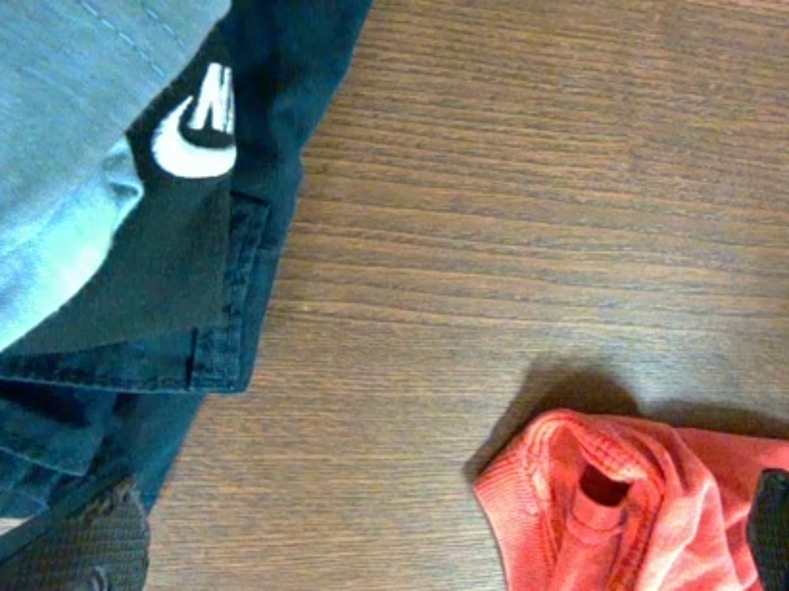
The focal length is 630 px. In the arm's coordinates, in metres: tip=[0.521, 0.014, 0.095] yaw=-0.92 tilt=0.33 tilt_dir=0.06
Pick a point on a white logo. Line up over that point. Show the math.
White logo: at (189, 160)
Going straight down, the gripper lands at: (386, 333)
Offset right in the picture ≈ -0.046 m
Offset up in the picture ≈ 0.052 m
Picture right, in the arm's axes = (cos(yaw), sin(yaw)) = (cos(-0.92), sin(-0.92)) = (0.606, -0.796)
Picture up, in the arm's axes = (-sin(yaw), cos(yaw)) = (0.796, 0.606)
Move = offset right · picture right + offset up · picture up = -0.046 · (0.606, -0.796) + 0.052 · (0.796, 0.606) = (0.014, 0.068) m
Target = tip + move = (0.521, 0.014) + (0.014, 0.068) = (0.535, 0.082) m
Length of the move = √(0.014² + 0.068²) = 0.069 m
Lined up before moving (within 0.02 m)? 0.069 ≥ 0.02, so no
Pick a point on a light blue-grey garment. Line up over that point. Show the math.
Light blue-grey garment: at (18, 37)
Going straight down, the gripper lands at: (386, 333)
Offset right in the picture ≈ -0.059 m
Offset up in the picture ≈ 0.069 m
Picture right, in the arm's axes = (cos(yaw), sin(yaw)) = (cos(-0.92), sin(-0.92)) = (0.606, -0.796)
Picture up, in the arm's axes = (-sin(yaw), cos(yaw)) = (0.796, 0.606)
Move = offset right · picture right + offset up · picture up = -0.059 · (0.606, -0.796) + 0.069 · (0.796, 0.606) = (0.019, 0.089) m
Target = tip + move = (0.521, 0.014) + (0.019, 0.089) = (0.540, 0.103) m
Length of the move = √(0.019² + 0.089²) = 0.091 m
Lined up before moving (within 0.02 m)? 0.091 ≥ 0.02, so no
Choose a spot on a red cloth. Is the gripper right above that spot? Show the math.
Red cloth: at (615, 496)
Going straight down, the gripper lands at: (386, 333)
Offset right in the picture ≈ 0.070 m
Offset up in the picture ≈ -0.051 m
Picture right, in the arm's axes = (cos(yaw), sin(yaw)) = (cos(-0.92), sin(-0.92)) = (0.606, -0.796)
Picture up, in the arm's axes = (-sin(yaw), cos(yaw)) = (0.796, 0.606)
Move = offset right · picture right + offset up · picture up = 0.070 · (0.606, -0.796) + (-0.051) · (0.796, 0.606) = (0.002, -0.087) m
Target = tip + move = (0.521, 0.014) + (0.002, -0.087) = (0.523, -0.073) m
Length of the move = √(0.002² + (-0.087)²) = 0.087 m
Lined up (within 0.02 m)? 0.087 ≥ 0.02, so no
